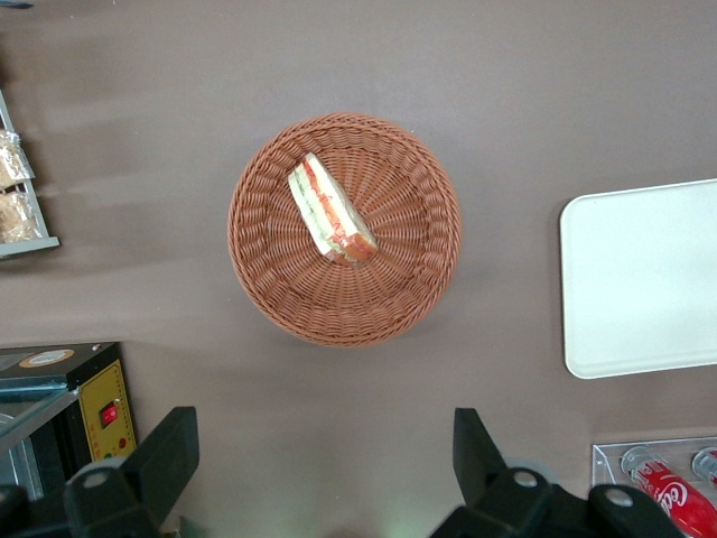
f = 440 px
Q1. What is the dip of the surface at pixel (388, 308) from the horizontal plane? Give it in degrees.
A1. 44 degrees

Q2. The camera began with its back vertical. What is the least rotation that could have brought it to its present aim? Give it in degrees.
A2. 79 degrees

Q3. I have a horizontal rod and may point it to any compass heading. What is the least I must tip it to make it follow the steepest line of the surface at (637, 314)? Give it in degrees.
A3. 0 degrees

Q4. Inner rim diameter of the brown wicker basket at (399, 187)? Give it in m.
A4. 0.275 m

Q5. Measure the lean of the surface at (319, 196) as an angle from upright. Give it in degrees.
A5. 45 degrees

